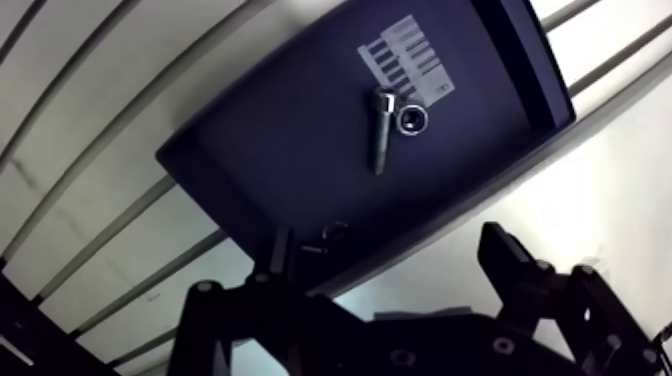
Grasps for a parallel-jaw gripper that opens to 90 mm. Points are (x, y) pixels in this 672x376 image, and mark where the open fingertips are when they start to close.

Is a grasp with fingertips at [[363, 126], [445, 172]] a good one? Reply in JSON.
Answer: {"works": false, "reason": "slips"}

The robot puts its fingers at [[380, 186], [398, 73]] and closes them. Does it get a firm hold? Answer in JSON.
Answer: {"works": true}

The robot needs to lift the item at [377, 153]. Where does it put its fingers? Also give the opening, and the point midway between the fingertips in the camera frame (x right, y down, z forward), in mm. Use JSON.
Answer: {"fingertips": [[346, 87], [427, 146]], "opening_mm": 58, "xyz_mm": [38, -41, 208]}

